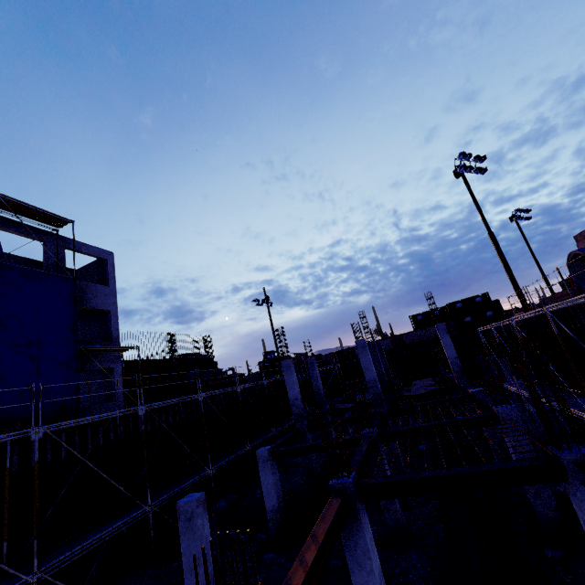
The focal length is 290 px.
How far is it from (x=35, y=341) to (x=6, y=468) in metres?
6.72

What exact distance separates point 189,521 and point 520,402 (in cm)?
2922

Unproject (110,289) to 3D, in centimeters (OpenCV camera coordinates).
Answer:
(-1320, -23, 2117)

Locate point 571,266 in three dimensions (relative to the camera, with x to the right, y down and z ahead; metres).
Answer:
(11.67, -1.09, 12.23)

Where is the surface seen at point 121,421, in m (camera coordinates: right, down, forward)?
(-8.01, 6.04, 13.66)

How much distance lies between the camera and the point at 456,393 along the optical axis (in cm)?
2370

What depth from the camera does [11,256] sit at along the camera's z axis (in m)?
19.7

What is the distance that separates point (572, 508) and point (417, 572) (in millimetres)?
5677

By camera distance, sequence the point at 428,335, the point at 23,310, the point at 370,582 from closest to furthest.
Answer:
the point at 370,582 → the point at 23,310 → the point at 428,335

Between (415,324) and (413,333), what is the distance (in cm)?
529

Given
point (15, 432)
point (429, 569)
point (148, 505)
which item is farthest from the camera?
point (148, 505)

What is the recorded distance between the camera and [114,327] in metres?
20.5

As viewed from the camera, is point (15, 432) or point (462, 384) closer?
point (15, 432)

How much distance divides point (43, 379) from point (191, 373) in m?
9.13

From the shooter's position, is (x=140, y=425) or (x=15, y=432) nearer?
(x=15, y=432)

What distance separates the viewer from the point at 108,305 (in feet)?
67.7

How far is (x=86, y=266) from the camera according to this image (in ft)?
76.1

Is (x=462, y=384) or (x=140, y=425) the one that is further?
(x=462, y=384)

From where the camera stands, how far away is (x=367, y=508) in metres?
14.8

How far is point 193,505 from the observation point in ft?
28.9

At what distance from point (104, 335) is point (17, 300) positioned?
726 centimetres

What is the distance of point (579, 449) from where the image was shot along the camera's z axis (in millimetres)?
5891

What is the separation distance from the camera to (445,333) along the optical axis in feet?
66.7
